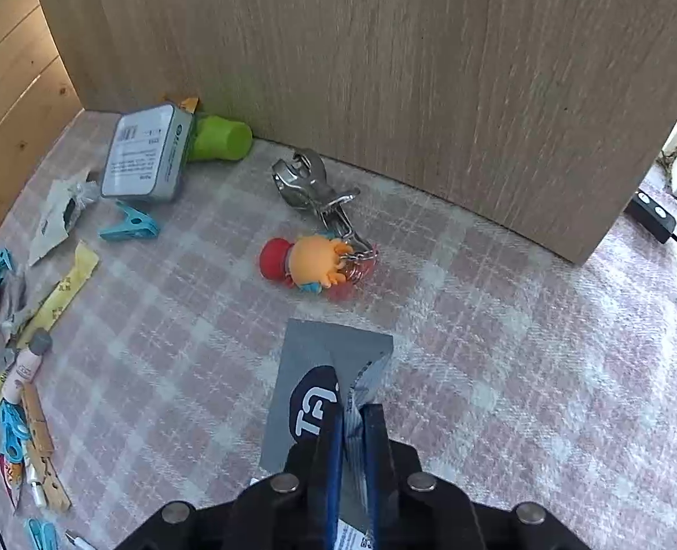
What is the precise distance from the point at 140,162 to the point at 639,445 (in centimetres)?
34.1

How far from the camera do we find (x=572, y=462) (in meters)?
0.123

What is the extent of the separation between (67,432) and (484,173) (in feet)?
0.985

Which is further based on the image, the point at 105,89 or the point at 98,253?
the point at 105,89

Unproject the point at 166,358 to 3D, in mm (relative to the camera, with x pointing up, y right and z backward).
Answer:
(-44, -98, -181)

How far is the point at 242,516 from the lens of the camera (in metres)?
0.060

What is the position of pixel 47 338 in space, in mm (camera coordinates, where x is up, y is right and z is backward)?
(-39, -222, -200)

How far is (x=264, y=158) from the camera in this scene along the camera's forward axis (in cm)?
22.6

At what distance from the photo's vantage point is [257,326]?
17.8 centimetres

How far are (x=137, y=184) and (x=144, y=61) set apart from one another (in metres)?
0.118

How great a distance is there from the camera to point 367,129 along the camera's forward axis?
0.592 ft

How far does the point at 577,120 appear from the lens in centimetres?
10.9

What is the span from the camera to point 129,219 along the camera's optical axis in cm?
21.5

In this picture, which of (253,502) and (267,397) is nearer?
(253,502)

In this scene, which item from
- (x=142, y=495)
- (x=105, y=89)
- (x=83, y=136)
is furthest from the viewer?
(x=83, y=136)

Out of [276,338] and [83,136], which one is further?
[83,136]

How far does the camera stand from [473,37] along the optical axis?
0.362 feet

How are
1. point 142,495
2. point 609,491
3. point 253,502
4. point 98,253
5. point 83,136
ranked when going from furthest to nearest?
point 83,136, point 98,253, point 142,495, point 609,491, point 253,502

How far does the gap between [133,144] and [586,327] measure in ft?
0.988

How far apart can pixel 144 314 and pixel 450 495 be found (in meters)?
0.196

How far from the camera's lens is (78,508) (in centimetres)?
15.1

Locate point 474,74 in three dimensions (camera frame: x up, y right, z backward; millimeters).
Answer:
(85, 54, -123)

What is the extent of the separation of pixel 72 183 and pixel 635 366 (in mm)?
456
